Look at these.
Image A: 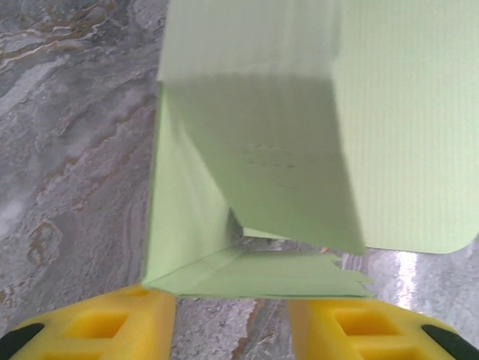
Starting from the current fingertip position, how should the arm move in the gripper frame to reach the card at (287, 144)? 1.0 cm right, then 5.1 cm up, then 1.1 cm back
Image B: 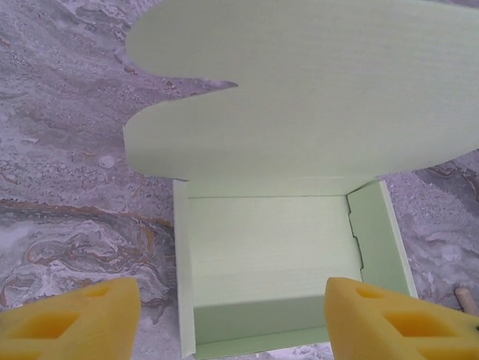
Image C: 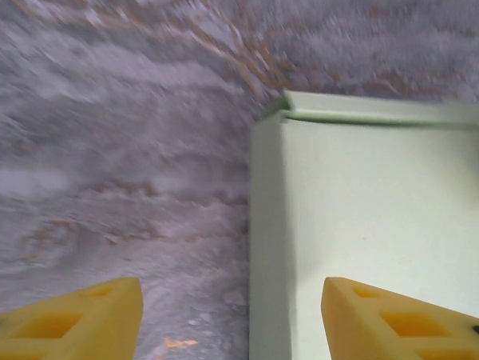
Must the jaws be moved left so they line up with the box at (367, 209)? Nope
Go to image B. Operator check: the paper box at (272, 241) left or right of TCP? Right
